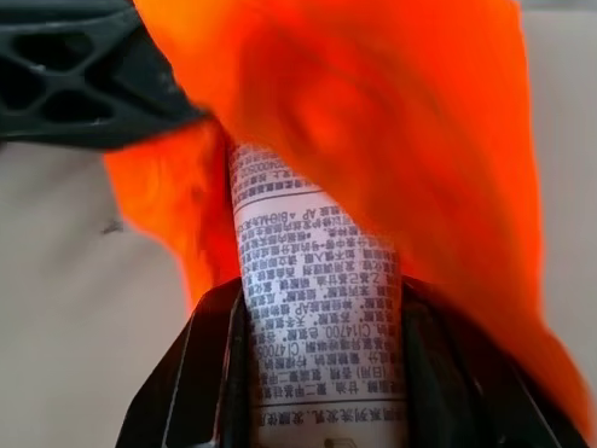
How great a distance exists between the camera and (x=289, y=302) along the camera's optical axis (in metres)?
0.075

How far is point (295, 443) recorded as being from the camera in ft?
0.219

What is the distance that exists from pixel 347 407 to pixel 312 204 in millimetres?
32

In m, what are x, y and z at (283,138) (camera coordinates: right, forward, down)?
(-0.003, 0.078, -0.014)

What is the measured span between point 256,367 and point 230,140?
0.134 ft

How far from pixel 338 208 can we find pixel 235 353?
0.094 feet

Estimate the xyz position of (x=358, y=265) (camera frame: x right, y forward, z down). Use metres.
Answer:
(0.009, 0.076, 0.007)

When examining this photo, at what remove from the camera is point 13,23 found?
2.54 inches

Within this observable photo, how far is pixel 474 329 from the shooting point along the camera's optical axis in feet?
0.240

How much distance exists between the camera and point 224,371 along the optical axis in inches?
2.49

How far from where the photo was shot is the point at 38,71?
0.070 metres

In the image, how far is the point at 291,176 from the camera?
81 millimetres

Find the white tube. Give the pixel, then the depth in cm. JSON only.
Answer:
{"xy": [314, 324], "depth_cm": 7.3}

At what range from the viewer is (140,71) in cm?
7.3

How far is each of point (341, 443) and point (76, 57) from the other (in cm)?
6.8
